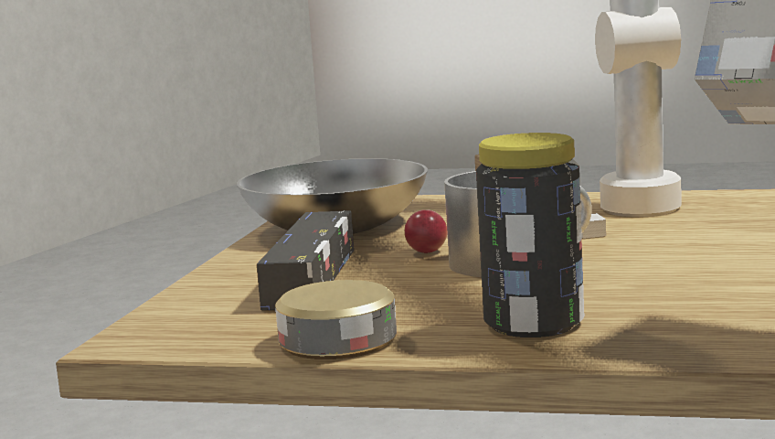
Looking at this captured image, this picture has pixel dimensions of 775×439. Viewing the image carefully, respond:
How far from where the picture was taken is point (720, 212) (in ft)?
3.789

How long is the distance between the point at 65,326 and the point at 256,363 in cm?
285.3

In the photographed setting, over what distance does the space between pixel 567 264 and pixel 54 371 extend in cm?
253.3

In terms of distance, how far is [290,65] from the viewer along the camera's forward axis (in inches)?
238.93

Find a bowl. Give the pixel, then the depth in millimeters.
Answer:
(334, 179), 1288 millimeters

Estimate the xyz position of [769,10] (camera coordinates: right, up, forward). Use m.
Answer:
(0.248, 0.135, 0.757)

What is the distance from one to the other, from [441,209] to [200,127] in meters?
4.262

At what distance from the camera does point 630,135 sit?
3.802 ft

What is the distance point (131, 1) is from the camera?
16.160 feet

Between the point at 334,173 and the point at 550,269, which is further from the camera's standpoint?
the point at 334,173

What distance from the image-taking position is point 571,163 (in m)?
0.807

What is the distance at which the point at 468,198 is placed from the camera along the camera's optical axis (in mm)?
972

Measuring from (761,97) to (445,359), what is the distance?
0.891 ft

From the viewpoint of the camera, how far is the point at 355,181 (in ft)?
4.212

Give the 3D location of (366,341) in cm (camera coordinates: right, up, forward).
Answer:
(-1.5, -8.4, 80.1)

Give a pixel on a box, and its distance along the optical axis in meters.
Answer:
(305, 255), 0.933 meters

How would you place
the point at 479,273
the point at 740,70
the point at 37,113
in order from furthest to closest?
the point at 37,113 > the point at 479,273 > the point at 740,70

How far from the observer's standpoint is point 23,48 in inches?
172.65

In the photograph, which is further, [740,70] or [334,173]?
[334,173]
